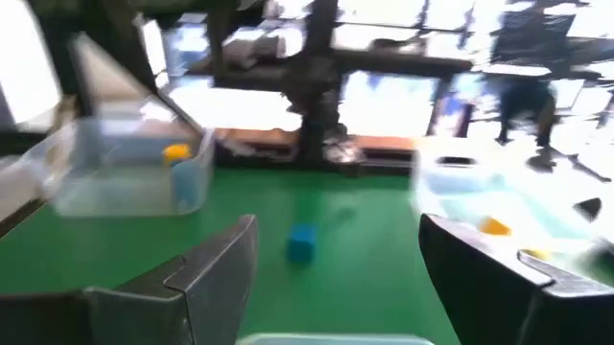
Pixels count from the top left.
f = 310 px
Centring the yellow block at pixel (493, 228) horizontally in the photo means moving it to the left.
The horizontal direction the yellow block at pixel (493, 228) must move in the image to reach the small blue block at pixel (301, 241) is left.
